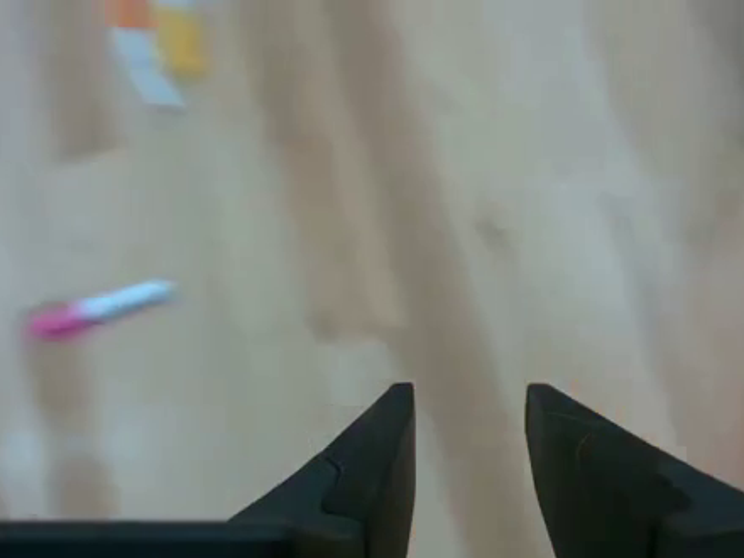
A curtain drawn sideways across the camera's view hides the yellow marker at (181,44) sooner than the pink-and-white felt-tip marker at (65,320). Was it drawn from the left or right?
=> right
Want the pink-and-white felt-tip marker at (65,320) closer to the image centre? Push it from which side, right or left?
=> left
If you convert top-origin pixel y to y-up coordinates using y' = height - y, which has the smaller y', the yellow marker at (181,44) or the pink-and-white felt-tip marker at (65,320)?
=> the pink-and-white felt-tip marker
To drag a selection box from the center of the yellow marker at (181,44) to the center of the pink-and-white felt-tip marker at (65,320) in top-origin pixel coordinates, would the y displacement be positive or negative?
=> positive
